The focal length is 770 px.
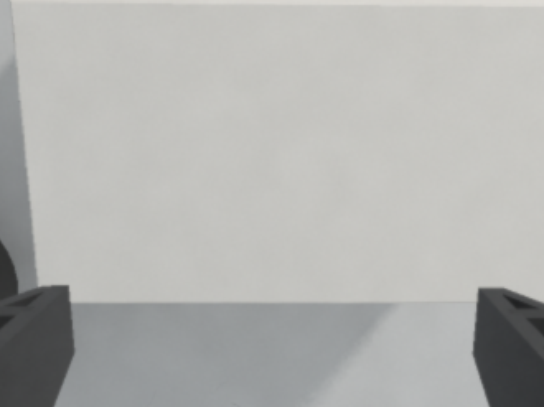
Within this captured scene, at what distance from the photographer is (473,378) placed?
0.386 metres

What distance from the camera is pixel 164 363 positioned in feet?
1.263

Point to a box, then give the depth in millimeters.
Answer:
(295,140), 244 millimeters

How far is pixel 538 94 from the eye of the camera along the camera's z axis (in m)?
0.239

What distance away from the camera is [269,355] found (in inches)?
15.08

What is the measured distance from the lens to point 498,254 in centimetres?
25.7

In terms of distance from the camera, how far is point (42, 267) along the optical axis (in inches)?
10.22

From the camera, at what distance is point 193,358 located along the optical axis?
0.384 meters
